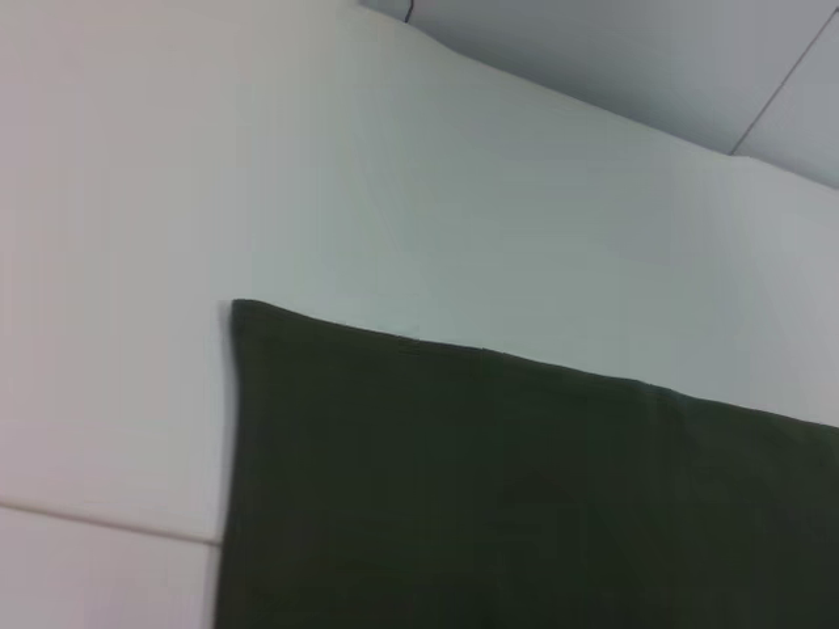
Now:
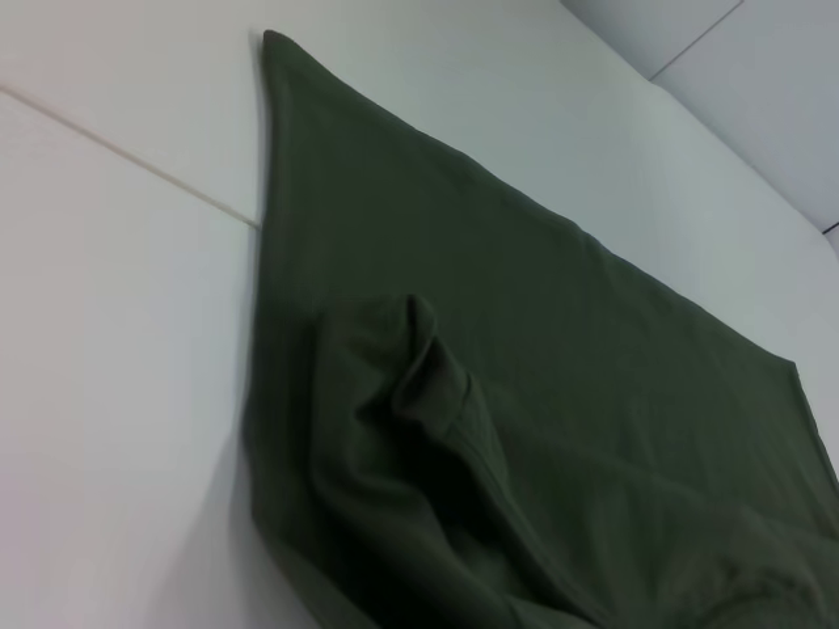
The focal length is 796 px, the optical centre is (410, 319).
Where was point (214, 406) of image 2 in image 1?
out of view
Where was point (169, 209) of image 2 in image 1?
[108, 562]
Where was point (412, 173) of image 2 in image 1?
[414, 398]
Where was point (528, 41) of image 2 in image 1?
[565, 173]
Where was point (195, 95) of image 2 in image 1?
[149, 406]
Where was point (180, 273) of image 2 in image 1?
out of view
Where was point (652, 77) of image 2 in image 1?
[732, 150]
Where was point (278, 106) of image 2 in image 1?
[246, 382]
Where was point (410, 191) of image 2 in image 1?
[413, 422]
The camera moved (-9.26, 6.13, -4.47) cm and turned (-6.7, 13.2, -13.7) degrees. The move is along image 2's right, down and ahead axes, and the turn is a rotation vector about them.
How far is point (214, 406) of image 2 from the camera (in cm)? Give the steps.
Same point in image 1: out of view, so can't triangulate
Depth ≈ 26.8 cm
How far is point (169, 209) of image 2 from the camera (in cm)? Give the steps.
Same point in image 1: (108, 562)
Lens distortion: small
Without the rotation = (108, 562) rotated by (6.7, -13.2, 13.7) degrees = (-160, 380)
Disparity in x = -160 - 169 = -329 px
Pixels from centre = -160 - 410 = -570 px
Depth = (focal length × move right - pixels from centre × move ahead) / disparity = (796 × (-9.26) - (-570) × (-4.47)) / (-329) = (-7370.96 - 2547.9) / (-329) = -9918.86 / (-329) = 30.1 cm
